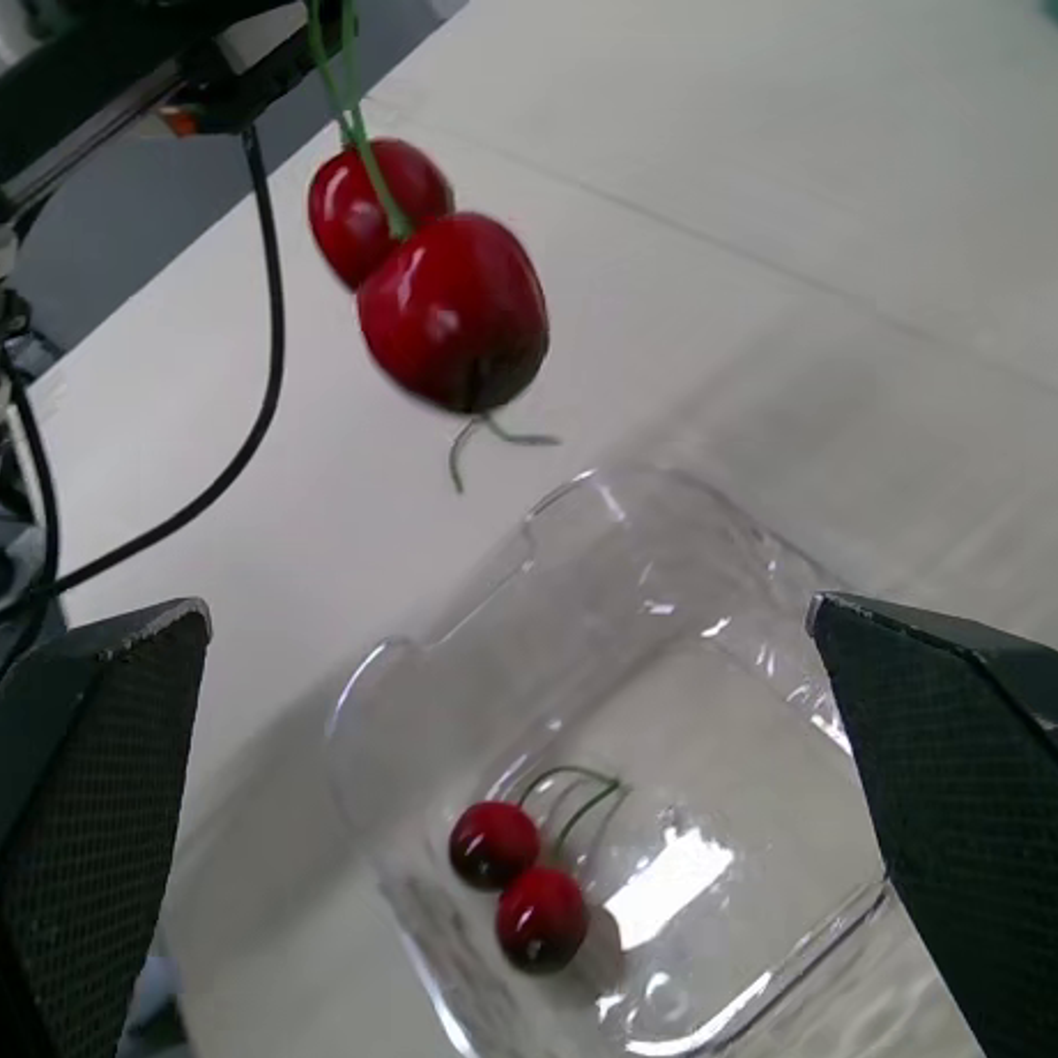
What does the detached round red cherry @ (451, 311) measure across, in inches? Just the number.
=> 1.2
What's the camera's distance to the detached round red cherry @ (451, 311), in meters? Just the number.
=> 0.136
